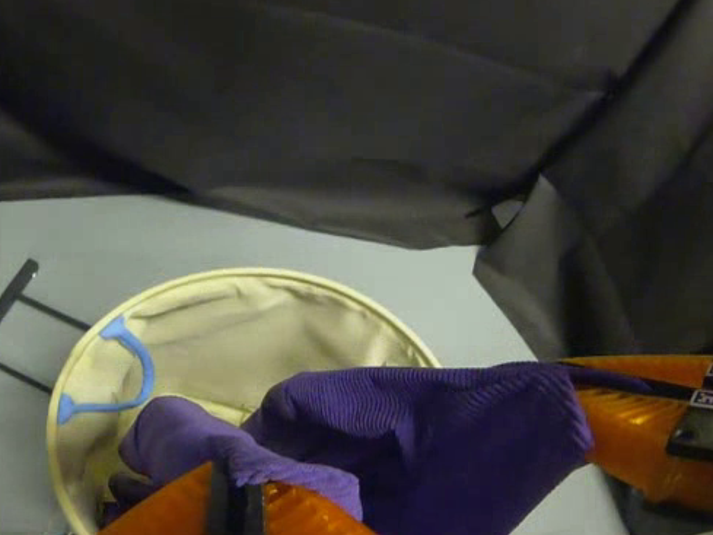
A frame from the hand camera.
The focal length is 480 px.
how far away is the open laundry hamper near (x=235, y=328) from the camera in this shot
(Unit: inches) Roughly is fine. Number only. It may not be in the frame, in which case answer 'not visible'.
20

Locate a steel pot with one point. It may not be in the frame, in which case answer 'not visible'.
not visible

